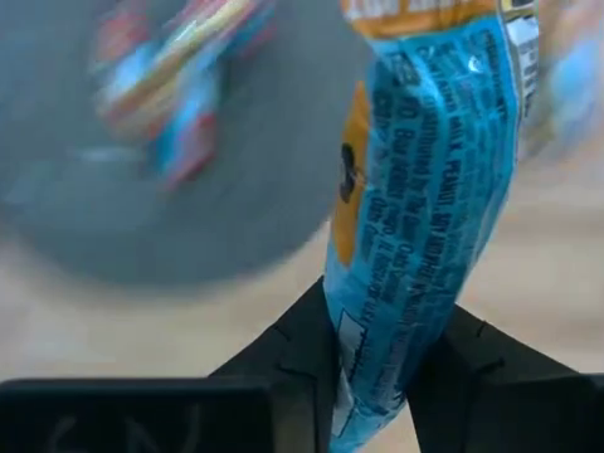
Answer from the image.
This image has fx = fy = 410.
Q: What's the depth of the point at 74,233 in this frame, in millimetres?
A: 347
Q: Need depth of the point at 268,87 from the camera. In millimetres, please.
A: 323
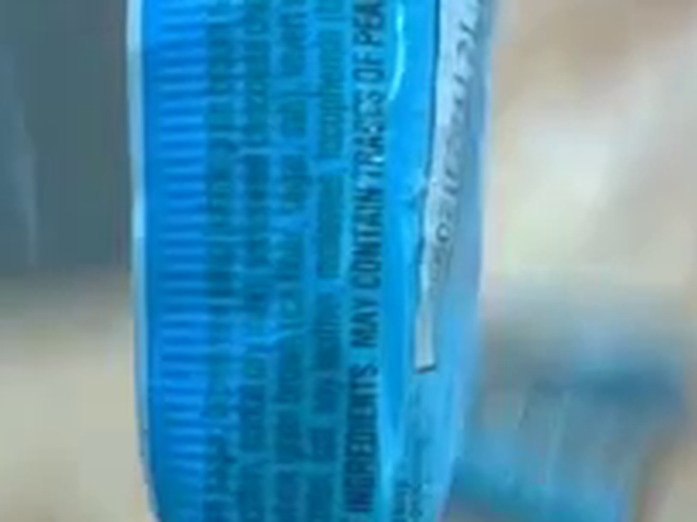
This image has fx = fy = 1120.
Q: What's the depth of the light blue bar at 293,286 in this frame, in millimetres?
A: 79
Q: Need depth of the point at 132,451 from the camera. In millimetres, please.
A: 286
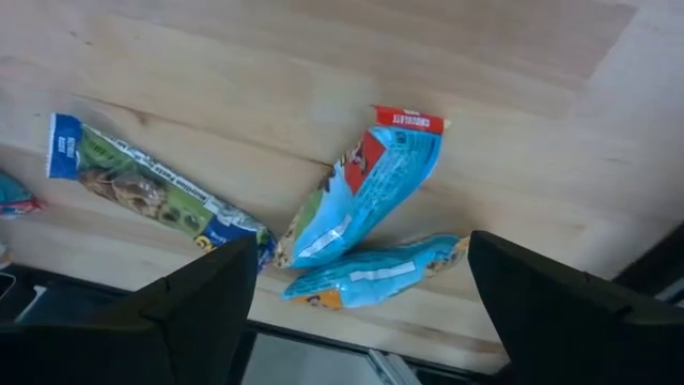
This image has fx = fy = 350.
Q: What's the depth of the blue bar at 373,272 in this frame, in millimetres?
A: 188
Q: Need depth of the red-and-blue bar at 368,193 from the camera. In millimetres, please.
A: 150
